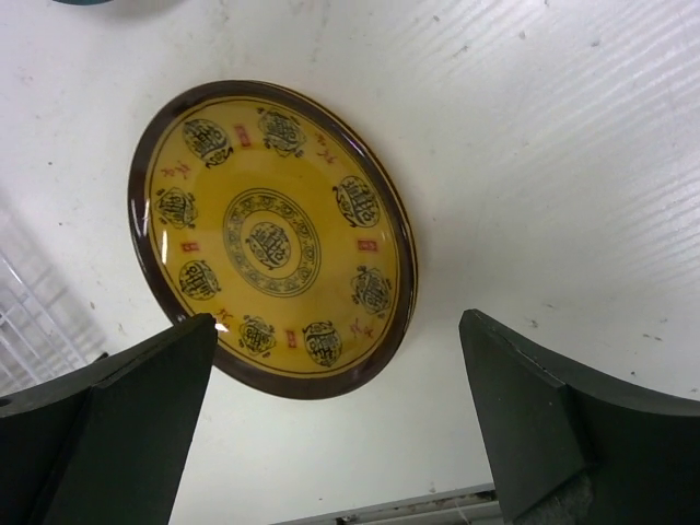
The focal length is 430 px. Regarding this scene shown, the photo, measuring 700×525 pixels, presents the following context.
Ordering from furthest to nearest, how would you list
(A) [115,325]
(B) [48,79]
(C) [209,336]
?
(A) [115,325] > (B) [48,79] > (C) [209,336]

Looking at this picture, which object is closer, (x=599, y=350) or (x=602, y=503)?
(x=602, y=503)

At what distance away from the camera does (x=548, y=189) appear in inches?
6.16

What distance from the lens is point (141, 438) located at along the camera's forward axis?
9.8cm

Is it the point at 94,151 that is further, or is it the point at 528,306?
the point at 94,151

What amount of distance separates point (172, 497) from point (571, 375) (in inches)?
4.08

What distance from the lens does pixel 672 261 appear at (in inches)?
5.89

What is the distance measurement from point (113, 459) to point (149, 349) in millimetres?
28

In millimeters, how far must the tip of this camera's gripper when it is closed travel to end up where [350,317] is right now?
53

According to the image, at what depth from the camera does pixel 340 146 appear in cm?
17.0

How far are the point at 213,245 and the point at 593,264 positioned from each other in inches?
6.70

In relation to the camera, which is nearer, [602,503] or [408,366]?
[602,503]

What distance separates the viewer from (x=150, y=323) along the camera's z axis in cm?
28.2

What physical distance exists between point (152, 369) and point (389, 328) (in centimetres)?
10.7

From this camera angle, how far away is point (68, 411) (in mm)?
74

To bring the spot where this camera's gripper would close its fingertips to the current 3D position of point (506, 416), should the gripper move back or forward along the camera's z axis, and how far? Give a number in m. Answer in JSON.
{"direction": "back", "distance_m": 0.044}

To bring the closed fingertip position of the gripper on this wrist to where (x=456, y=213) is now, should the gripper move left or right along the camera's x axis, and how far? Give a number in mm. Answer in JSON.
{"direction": "right", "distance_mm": 47}

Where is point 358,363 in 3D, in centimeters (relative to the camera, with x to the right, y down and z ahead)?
(0.3, 4.6, 20.2)

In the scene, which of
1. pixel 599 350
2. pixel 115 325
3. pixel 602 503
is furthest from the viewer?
pixel 115 325

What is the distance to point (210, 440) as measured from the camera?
0.307 metres

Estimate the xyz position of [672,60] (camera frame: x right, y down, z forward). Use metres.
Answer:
(0.097, -0.062, 0.129)

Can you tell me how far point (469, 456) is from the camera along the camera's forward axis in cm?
21.9

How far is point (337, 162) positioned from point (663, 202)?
0.383 feet

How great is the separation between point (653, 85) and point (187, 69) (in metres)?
0.185

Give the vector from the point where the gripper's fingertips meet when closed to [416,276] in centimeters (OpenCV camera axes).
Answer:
(3.1, -1.5, 2.7)

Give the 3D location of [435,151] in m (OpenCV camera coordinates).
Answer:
(0.033, -0.044, 0.168)

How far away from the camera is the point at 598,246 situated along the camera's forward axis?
15.7 centimetres
